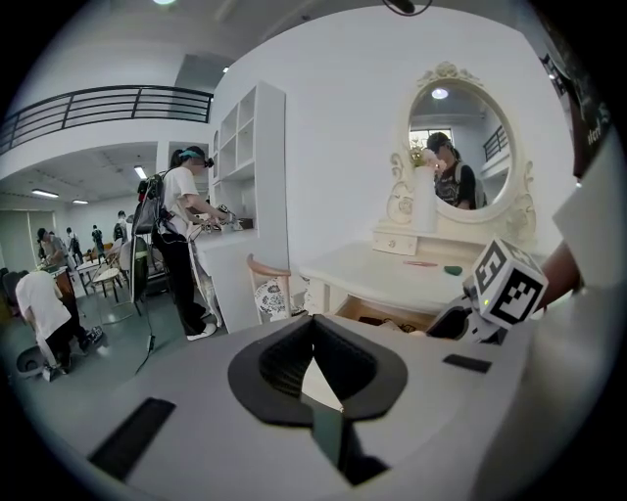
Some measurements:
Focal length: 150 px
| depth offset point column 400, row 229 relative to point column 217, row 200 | -845 mm |
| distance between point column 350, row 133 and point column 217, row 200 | 1390 mm |
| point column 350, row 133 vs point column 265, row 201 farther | point column 265, row 201 |
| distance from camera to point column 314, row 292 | 448 mm |
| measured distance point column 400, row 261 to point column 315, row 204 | 615 mm |
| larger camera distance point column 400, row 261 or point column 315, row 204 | point column 315, row 204 |
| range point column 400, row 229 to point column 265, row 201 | 812 mm |
